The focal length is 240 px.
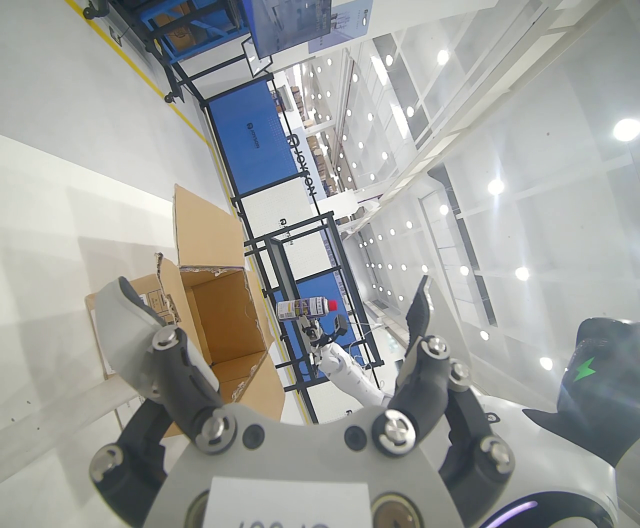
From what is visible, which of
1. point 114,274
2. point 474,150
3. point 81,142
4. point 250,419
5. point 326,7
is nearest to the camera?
point 250,419

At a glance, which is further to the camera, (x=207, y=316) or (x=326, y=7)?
(x=326, y=7)

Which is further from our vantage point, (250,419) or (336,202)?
(336,202)

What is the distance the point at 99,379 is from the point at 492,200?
565.2 centimetres

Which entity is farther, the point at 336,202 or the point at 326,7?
the point at 336,202

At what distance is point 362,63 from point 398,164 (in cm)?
209.9

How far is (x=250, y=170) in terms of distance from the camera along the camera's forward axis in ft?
11.08

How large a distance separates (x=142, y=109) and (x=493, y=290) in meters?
5.97

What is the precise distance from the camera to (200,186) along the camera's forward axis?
100.21 inches

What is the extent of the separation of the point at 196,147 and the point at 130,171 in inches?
58.17

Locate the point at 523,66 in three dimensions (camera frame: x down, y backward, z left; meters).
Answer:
(-3.088, -3.260, -3.322)

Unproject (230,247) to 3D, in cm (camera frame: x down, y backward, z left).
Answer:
(-4.7, -53.3, 16.7)

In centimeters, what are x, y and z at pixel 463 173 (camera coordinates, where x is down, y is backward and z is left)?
(-190.5, -466.6, -316.2)

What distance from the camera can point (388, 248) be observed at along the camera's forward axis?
6661mm

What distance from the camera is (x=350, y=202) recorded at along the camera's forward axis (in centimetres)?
568.4

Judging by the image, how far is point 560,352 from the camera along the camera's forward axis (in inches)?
145.16

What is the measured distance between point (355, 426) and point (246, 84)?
14.234 ft

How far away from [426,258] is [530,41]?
4.11 metres

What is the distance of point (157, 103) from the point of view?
213.9 centimetres

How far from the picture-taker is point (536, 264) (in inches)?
151.89

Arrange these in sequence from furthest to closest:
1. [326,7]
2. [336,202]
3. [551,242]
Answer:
[336,202] > [551,242] > [326,7]

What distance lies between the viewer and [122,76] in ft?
5.58

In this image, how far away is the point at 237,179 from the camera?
11.122 ft
